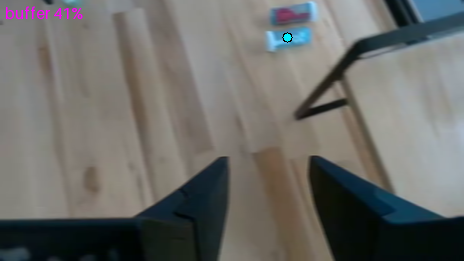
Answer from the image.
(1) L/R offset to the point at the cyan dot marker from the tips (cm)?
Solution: right: 4.1 cm
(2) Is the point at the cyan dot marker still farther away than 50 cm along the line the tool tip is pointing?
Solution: no
